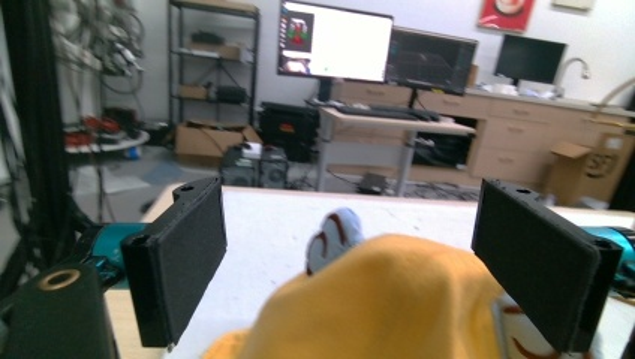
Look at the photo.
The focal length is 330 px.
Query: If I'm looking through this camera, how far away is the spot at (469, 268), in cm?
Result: 12.1 cm, roughly.
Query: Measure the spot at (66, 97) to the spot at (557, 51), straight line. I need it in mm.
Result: Best guess: 4248 mm.
